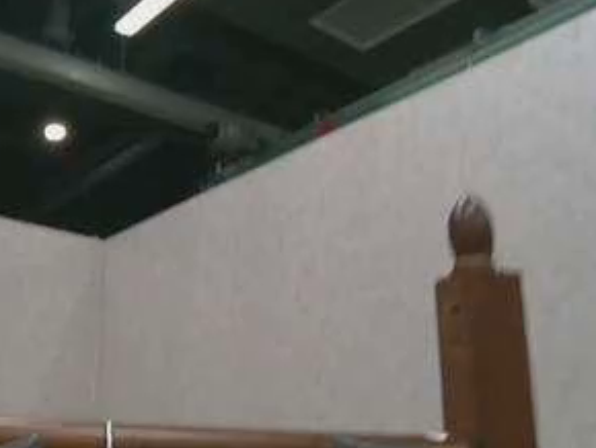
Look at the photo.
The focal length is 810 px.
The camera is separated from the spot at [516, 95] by 1.563 metres.
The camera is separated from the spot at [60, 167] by 6.248 metres.
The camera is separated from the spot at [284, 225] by 1.978 metres.
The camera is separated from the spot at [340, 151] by 1.869 metres.
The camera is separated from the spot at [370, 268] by 1.738 metres.
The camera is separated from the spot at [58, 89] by 4.776 metres.
